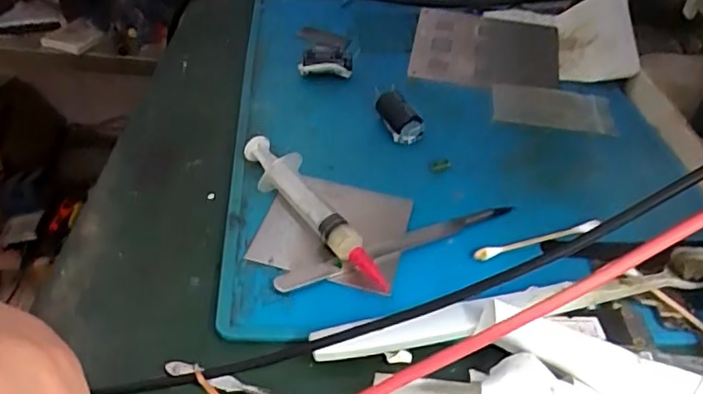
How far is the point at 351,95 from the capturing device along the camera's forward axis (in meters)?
0.375

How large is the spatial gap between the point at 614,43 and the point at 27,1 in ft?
3.096

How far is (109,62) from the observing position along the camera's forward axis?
2.945 feet

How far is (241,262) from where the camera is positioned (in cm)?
26.8

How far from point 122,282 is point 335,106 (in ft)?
0.550

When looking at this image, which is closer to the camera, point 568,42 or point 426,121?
point 426,121

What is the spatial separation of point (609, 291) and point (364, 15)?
11.78 inches

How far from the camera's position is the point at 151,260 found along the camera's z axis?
0.887ft

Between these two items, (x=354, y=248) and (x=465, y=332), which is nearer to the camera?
(x=465, y=332)

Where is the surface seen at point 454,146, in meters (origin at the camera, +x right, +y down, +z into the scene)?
(0.058, -0.028, 0.345)

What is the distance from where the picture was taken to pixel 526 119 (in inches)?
14.63

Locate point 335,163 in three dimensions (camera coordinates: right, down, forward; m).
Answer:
(-0.009, -0.019, 0.331)

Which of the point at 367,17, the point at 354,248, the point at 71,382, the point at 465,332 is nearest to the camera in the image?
the point at 71,382

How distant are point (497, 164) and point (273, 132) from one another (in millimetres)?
129

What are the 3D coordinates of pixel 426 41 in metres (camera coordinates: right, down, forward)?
(0.051, -0.107, 0.421)

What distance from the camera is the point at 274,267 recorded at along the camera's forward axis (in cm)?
26.5

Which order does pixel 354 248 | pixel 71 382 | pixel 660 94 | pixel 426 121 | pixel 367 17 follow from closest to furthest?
pixel 71 382 < pixel 354 248 < pixel 426 121 < pixel 660 94 < pixel 367 17

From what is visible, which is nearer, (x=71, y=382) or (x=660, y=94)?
(x=71, y=382)

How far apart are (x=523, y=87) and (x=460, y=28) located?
0.218ft

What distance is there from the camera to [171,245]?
278 millimetres

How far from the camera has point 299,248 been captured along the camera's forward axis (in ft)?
0.898

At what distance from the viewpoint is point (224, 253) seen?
0.898 ft

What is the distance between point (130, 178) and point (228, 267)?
0.272 ft
